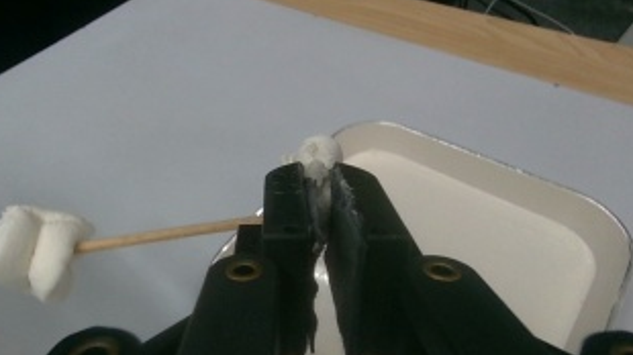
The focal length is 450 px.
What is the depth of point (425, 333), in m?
0.063
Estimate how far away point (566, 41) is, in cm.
34.8
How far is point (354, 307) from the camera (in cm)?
7.6
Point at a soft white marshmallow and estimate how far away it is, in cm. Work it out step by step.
Location: (25, 256)
Endpoints: (16, 289), (46, 211)
Size in pixels = sqrt((46 - 16)^2 + (289 - 211)^2) = 84 px
True size: about 2.0 cm
Distance from the camera = focal length * true size / size in pixels = 450 * 2.0 / 84 = 10.7 cm
